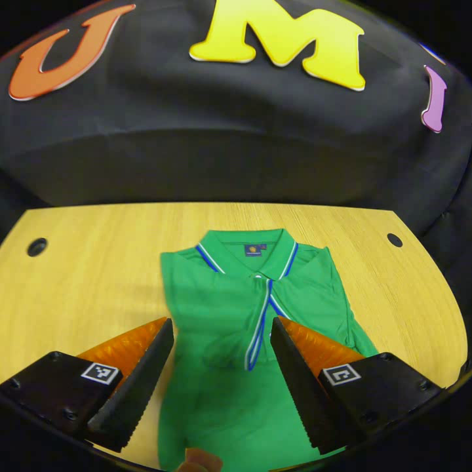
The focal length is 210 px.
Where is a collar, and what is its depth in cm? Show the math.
Pixel: (225, 261)
Endpoints: (201, 254), (294, 254)
Span in pixels = 294 − 201 = 93 px
True span ≈ 15.4 cm
Distance = focal length × true span ÷ span in pixels = 210 × 15.4 ÷ 93 = 34.8 cm
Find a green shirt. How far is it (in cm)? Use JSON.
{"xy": [252, 277], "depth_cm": 30.1}
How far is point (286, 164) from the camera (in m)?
0.381
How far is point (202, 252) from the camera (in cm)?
32.7
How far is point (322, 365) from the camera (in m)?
0.078
